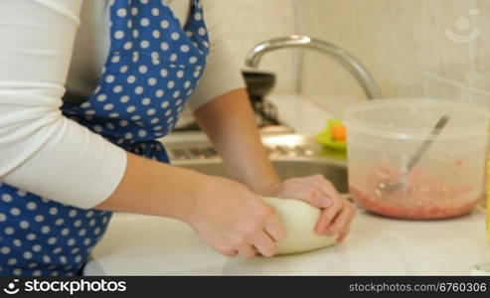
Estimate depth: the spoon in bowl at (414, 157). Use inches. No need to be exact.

82 in.

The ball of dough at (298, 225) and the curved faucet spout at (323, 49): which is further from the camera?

The curved faucet spout.

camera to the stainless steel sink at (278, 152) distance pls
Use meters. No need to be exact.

2.74 m.

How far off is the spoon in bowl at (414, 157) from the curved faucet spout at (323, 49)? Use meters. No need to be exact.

0.43 m.

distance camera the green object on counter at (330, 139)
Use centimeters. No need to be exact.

273 cm.

